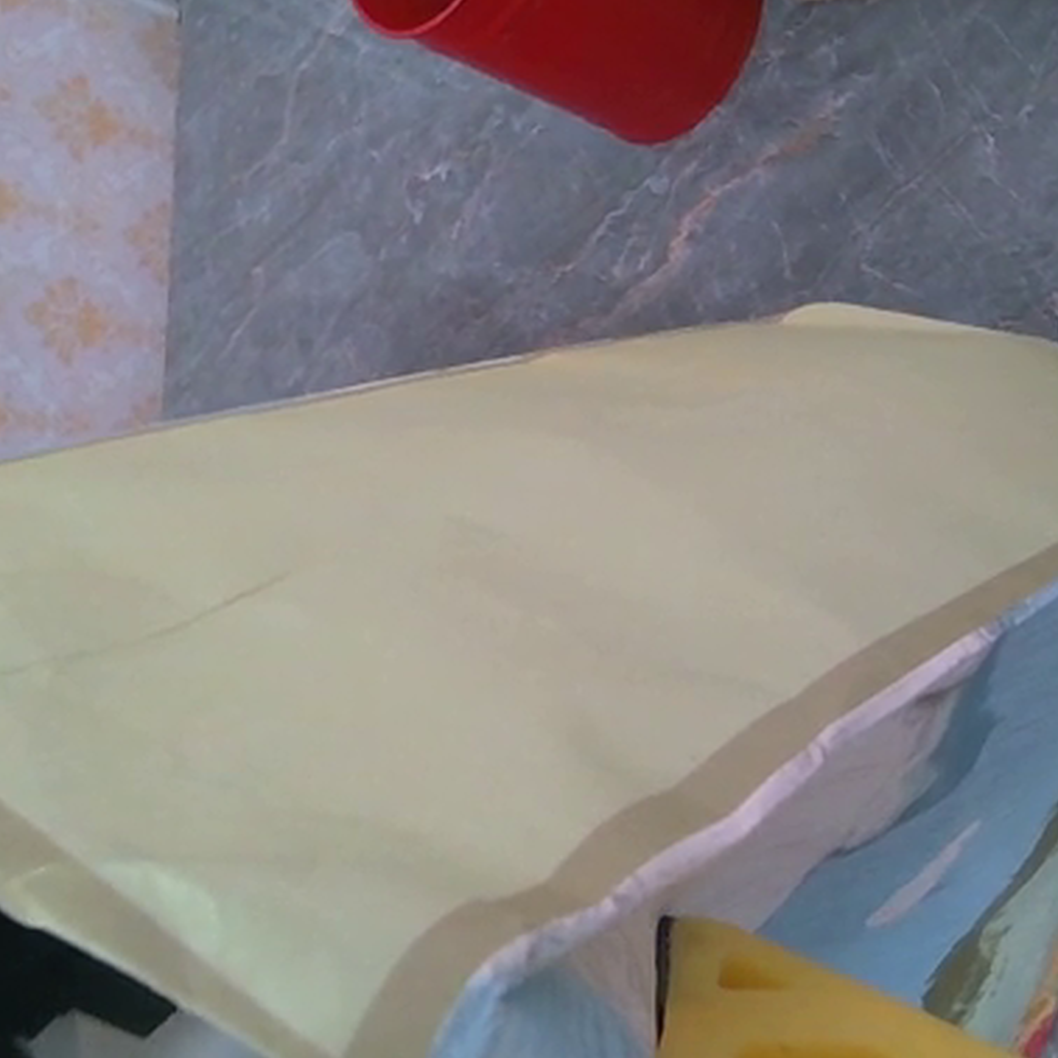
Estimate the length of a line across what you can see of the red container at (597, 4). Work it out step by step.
Actual span: about 13.7 cm
Edge pixels: (368, 20), (757, 20)
Span in pixels = 757 - 368 = 389 px
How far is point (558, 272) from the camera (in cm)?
46.7
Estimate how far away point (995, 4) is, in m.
0.34
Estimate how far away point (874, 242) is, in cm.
36.4
